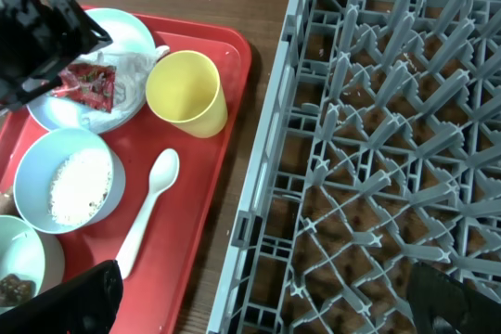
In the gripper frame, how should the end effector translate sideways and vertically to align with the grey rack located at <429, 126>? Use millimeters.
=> 185 millimeters to the right, 29 millimeters down
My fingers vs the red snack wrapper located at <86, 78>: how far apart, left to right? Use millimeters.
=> 219 millimeters to the left
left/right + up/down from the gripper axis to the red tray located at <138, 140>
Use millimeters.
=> 159 millimeters to the left, 56 millimeters down
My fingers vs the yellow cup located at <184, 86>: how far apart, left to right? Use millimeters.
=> 90 millimeters to the left
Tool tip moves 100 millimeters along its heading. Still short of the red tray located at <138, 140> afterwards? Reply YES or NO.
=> YES
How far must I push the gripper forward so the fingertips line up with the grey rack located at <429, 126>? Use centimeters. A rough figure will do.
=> Roughly 26 centimeters
